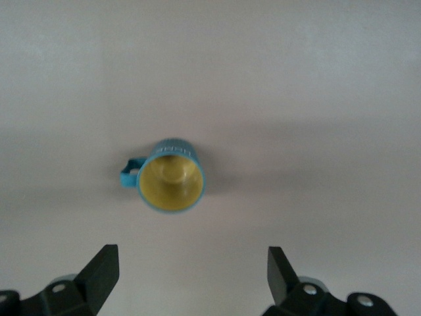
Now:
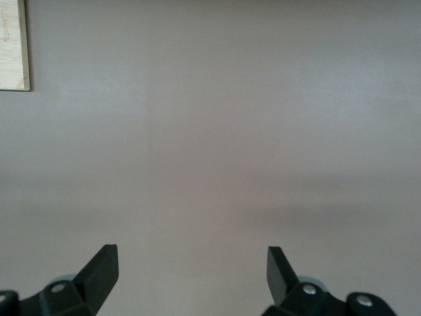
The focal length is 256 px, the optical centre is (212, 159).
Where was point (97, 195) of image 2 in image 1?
[45, 202]
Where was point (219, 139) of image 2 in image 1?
[208, 121]
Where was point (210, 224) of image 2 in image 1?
[198, 227]
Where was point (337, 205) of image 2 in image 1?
[349, 196]
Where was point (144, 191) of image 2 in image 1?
[110, 193]
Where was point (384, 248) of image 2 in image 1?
[395, 238]
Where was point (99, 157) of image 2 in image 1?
[41, 151]
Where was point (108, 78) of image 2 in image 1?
[38, 33]
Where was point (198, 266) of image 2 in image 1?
[186, 274]
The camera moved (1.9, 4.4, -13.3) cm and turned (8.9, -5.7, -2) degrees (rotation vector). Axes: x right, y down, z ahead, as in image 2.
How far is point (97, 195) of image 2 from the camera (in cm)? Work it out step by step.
In image 1: (45, 202)
Lens distortion: small
Corrected for the turn = (45, 202) rotated by (-8.9, 5.7, 2) degrees = (72, 235)
Parallax in y = 235 − 195 = 40 px
Pixels from centre = 235 − 159 = 76 px
Depth = (focal length × move down − pixels from centre × move ahead) / parallax = (256 × 4.4 − 76 × (-13.3)) / 40 = (1126.4 − (-1010.8)) / 40 = 2137.2 / 40 = 53.4 cm
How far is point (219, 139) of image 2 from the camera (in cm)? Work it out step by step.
In image 1: (208, 121)
Lens distortion: small
Corrected for the turn = (208, 121) rotated by (-8.9, 5.7, 2) degrees = (234, 161)
Parallax in y = 161 − 139 = 22 px
Pixels from centre = 161 − 159 = 2 px
Depth = (focal length × move down − pixels from centre × move ahead) / parallax = (256 × 4.4 − 2 × (-13.3)) / 22 = (1126.4 − (-26.6)) / 22 = 1153 / 22 = 52.4 cm
